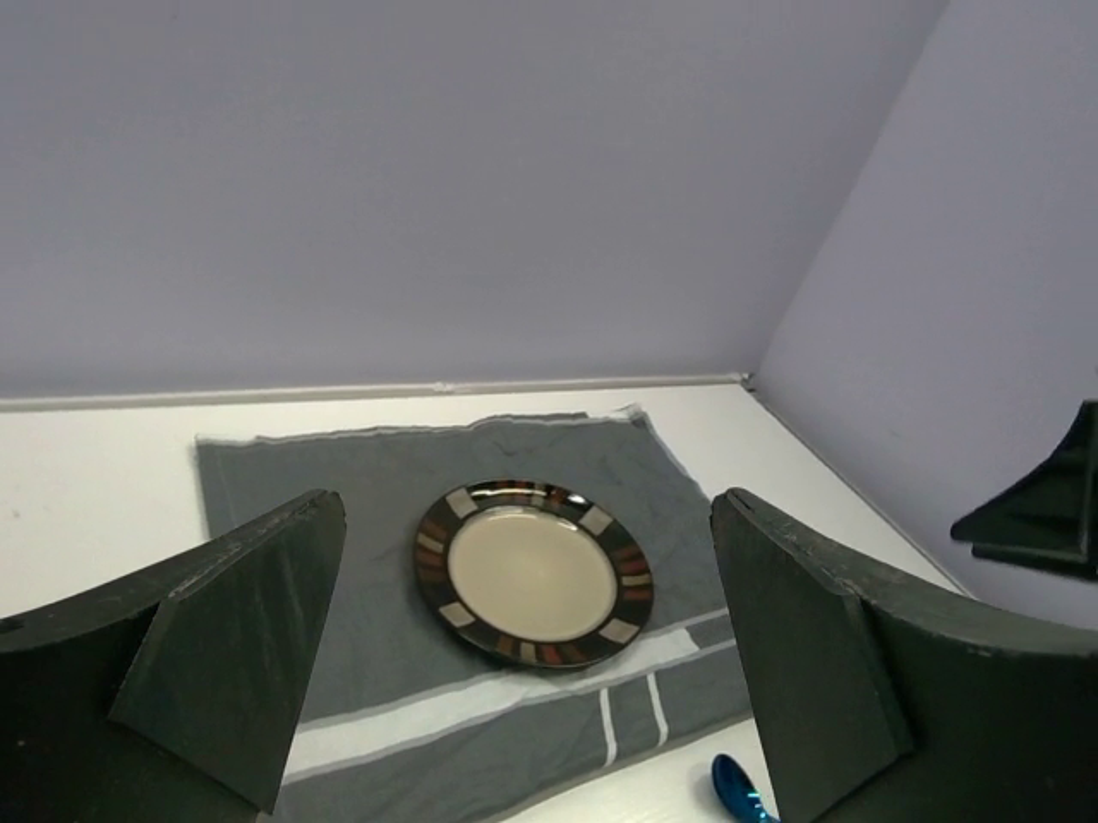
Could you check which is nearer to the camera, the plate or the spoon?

The spoon.

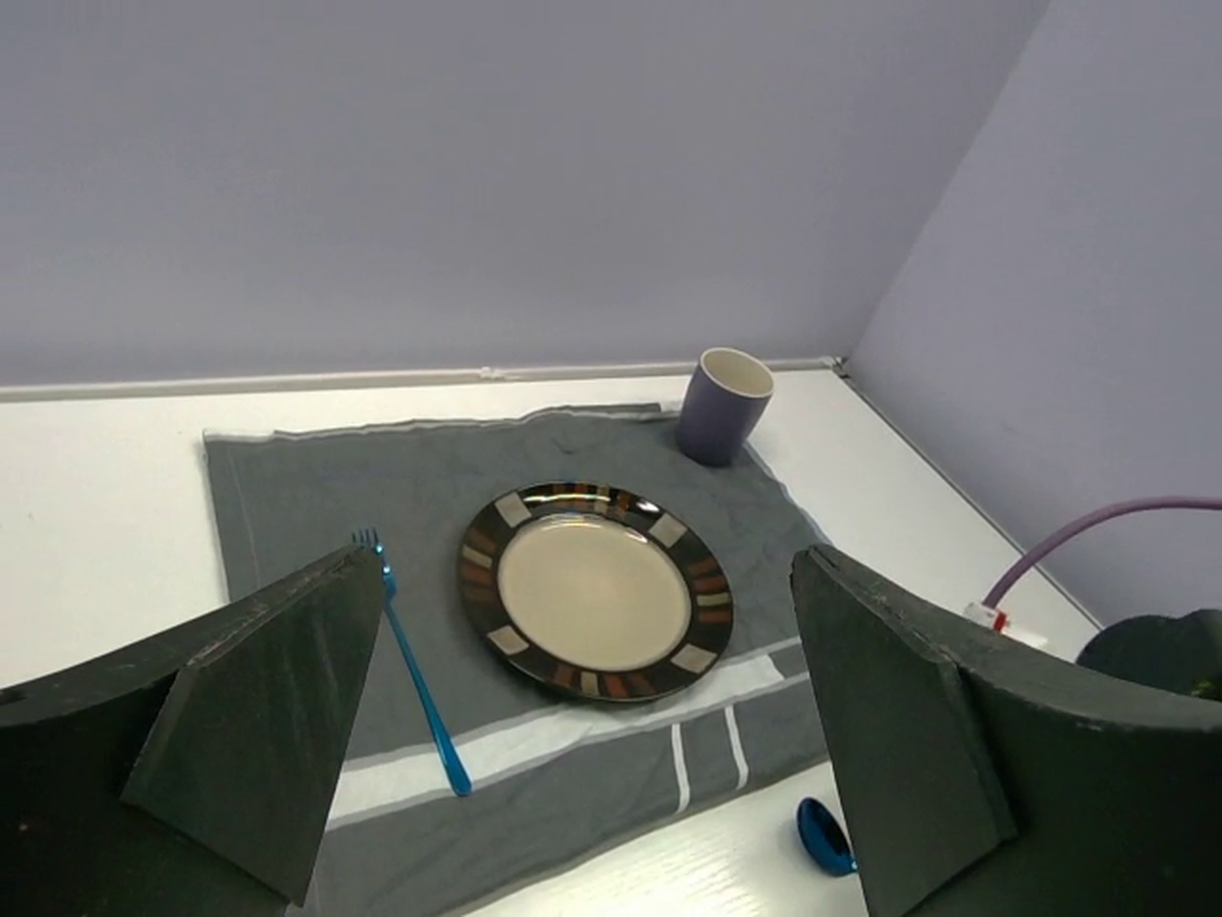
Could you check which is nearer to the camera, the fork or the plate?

The fork.

